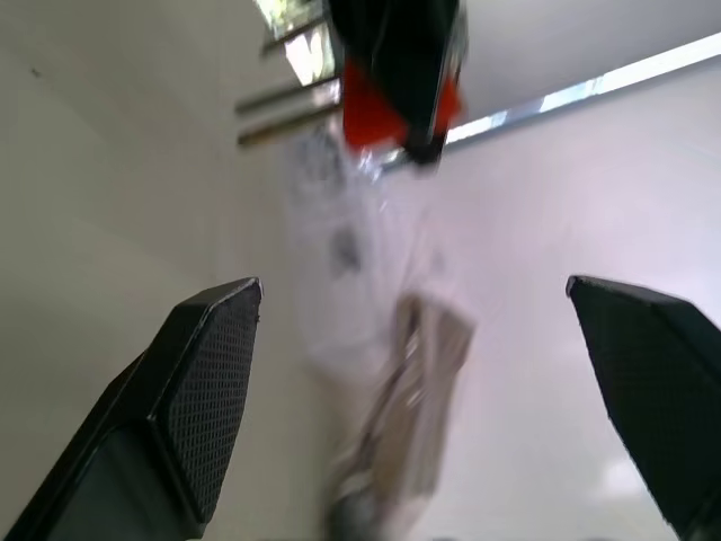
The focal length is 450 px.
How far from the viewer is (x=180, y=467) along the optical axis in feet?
0.21

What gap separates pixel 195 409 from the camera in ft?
0.22

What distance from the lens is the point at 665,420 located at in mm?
70

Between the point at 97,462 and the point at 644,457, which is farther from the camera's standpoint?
the point at 644,457

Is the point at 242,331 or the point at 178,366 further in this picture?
the point at 242,331

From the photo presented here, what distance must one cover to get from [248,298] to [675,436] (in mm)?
80

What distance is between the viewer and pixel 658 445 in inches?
2.83

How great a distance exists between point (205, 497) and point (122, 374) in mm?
24

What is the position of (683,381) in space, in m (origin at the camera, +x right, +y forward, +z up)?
(0.049, 0.066, -0.017)

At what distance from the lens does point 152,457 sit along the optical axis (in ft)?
0.20

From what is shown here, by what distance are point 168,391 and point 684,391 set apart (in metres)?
0.07

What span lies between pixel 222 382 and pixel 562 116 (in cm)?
85.8

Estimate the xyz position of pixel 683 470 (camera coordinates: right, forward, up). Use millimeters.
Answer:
(50, 67, -30)

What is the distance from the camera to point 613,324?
3.37 inches

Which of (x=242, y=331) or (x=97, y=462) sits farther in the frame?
(x=242, y=331)

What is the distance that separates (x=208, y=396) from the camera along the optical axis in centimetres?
7.1

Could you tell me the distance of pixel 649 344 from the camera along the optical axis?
2.92 inches

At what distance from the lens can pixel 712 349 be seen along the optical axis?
2.57 inches

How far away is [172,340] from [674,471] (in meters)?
0.08

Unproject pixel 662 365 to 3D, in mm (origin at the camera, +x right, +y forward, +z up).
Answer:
(50, 71, -15)
